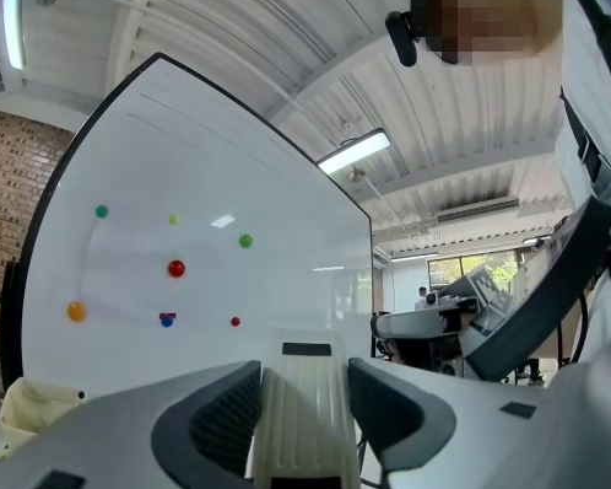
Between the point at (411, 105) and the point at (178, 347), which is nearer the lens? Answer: the point at (178, 347)
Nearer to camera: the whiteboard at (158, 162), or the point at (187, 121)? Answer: the whiteboard at (158, 162)
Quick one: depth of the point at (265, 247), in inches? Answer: ~19.7 in
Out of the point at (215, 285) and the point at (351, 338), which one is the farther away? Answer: the point at (351, 338)
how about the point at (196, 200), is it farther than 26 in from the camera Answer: no
